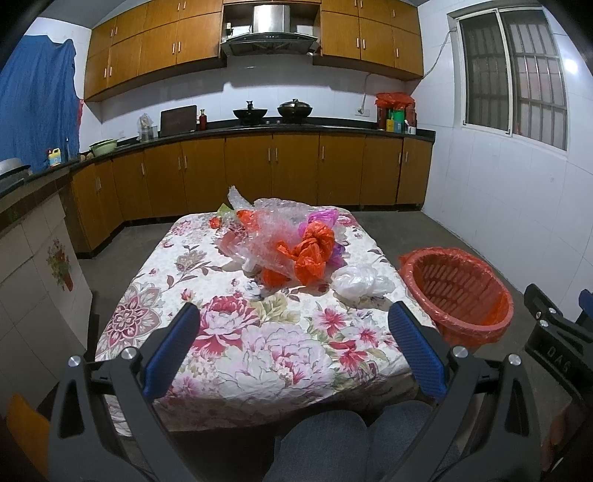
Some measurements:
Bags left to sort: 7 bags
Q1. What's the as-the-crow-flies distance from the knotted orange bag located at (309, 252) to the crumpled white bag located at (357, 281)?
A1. 91 mm

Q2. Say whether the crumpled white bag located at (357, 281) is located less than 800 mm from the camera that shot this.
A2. yep

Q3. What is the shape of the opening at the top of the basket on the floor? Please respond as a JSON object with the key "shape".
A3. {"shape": "round"}

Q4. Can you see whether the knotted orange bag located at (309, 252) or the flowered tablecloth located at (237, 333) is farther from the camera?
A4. the knotted orange bag

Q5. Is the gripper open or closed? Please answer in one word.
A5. Open

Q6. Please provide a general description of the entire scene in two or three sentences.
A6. The photo shows a kitchen with brown cabinets, a dark countertop holding two dark pans, and a range hood above them. In the foreground, a table covered with a floral cloth holds a pile of crumpled plastic bags, and a reddish basket stands on the floor to its right. A barred window is set in the white tiled wall on the right.

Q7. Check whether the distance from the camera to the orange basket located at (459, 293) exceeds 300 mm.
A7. yep

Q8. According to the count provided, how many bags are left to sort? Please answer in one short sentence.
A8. There are 7 bags left to sort.

